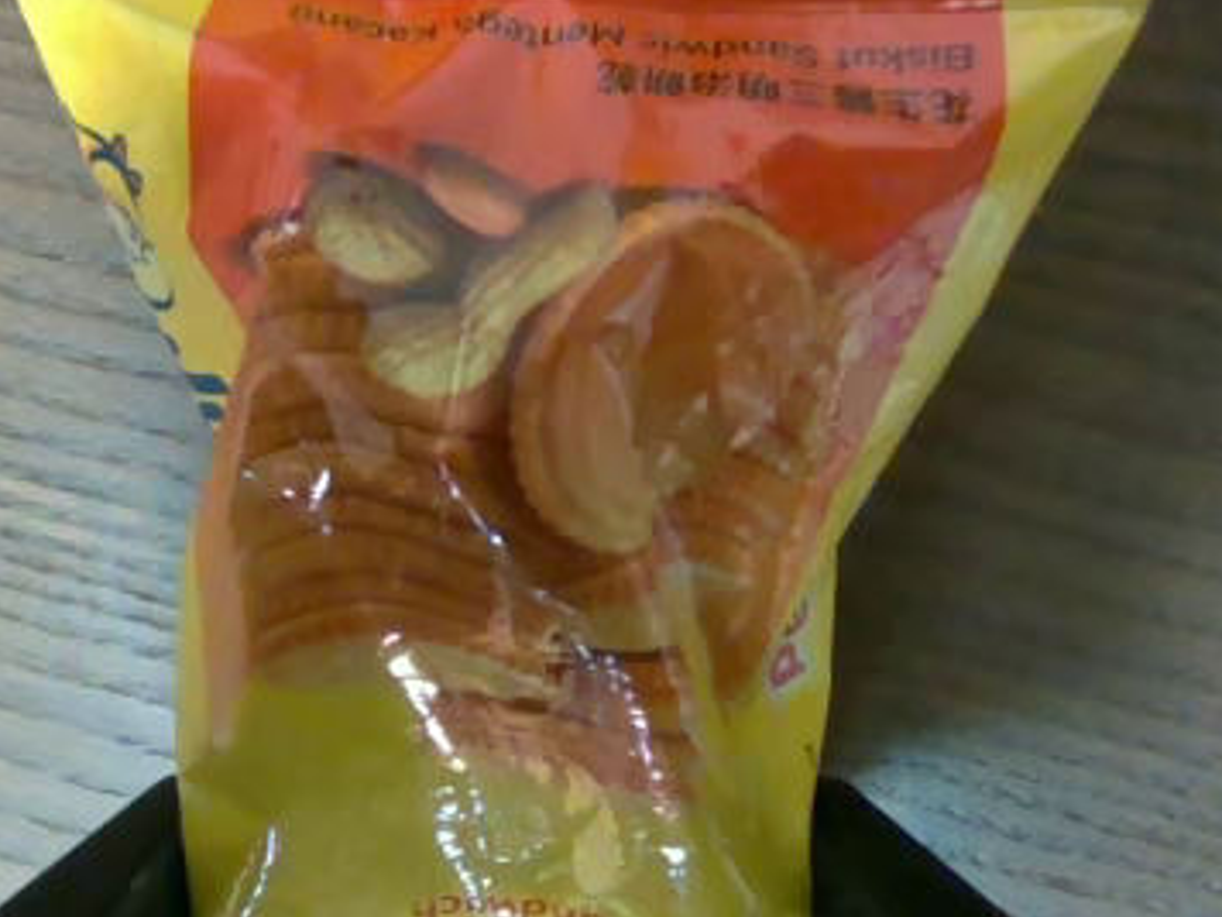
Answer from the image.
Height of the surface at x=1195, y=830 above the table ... 0 centimetres
